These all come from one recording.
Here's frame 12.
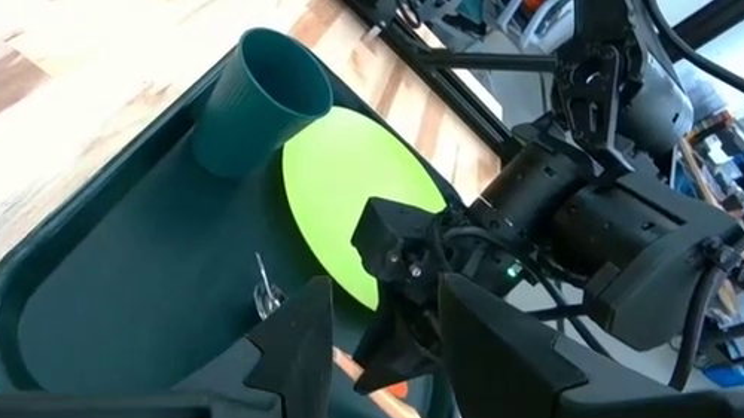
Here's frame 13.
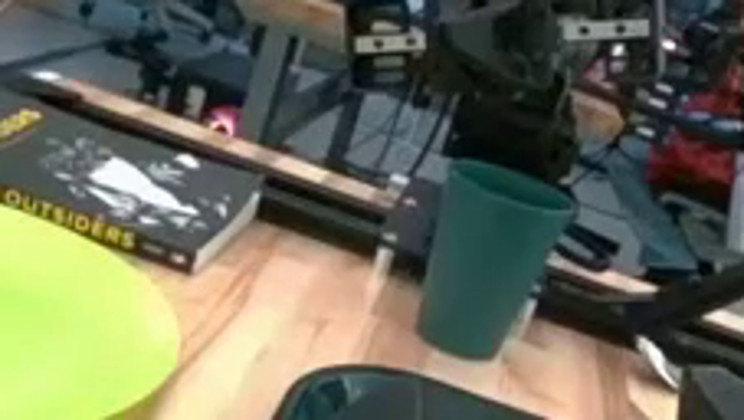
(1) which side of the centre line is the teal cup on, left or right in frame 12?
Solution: left
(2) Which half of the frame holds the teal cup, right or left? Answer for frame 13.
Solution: right
